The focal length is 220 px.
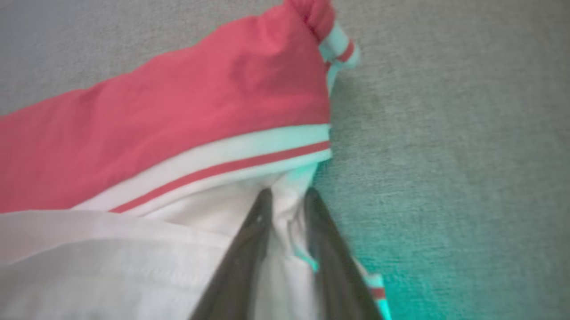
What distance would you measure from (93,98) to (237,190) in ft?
0.304

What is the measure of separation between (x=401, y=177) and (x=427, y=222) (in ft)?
0.069

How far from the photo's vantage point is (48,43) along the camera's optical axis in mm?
159

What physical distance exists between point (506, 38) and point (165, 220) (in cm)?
17.4

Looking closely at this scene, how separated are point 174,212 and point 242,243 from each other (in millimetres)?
37

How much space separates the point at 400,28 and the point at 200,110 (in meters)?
0.103

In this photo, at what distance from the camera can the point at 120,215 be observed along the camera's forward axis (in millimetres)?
92

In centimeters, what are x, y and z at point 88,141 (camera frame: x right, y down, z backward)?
(-9.6, -1.8, -10.4)

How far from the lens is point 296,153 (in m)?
0.087

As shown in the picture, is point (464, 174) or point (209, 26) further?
point (209, 26)

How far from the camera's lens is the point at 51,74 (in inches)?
5.81

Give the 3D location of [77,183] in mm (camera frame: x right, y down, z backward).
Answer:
(-98, 3, -100)

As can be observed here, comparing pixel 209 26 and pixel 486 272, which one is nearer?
pixel 486 272

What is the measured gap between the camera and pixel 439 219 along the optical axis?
8.9 cm

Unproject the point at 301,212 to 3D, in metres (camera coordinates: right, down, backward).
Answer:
(0.007, 0.014, -0.090)

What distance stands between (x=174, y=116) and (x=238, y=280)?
0.070 metres

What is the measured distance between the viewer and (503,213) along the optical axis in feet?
0.279

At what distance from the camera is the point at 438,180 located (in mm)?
91

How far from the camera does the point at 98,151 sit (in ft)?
0.326

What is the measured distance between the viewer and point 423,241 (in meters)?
0.088
